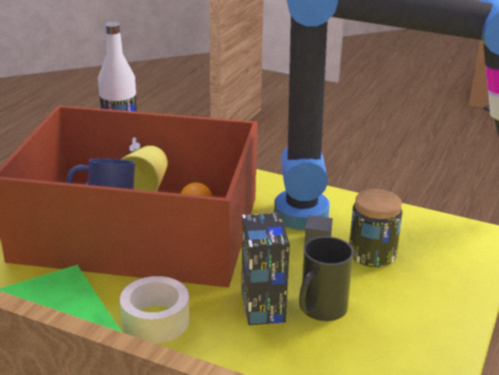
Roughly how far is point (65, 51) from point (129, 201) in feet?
9.667

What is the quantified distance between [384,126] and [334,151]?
36.2 cm

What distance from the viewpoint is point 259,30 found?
336.5 cm

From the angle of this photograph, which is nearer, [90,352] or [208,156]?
[90,352]

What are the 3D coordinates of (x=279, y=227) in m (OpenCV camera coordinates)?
(0.046, 0.062, 1.164)

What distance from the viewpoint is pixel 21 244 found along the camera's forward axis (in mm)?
1302

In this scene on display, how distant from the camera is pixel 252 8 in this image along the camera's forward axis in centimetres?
324.3

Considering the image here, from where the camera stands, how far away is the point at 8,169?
1295 mm

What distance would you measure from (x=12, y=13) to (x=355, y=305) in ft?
10.058

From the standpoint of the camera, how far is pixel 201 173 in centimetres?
151.8

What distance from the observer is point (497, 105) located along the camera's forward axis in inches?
53.19

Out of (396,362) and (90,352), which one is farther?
(396,362)

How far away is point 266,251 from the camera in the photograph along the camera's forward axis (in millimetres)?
1127

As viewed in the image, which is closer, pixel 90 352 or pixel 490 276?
pixel 90 352

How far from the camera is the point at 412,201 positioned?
2889mm

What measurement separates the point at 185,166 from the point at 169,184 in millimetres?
56

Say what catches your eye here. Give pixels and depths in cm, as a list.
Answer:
- mug (326, 278): 116.5 cm

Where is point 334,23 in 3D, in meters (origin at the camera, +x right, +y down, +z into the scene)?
(0.425, -0.816, 3.769)
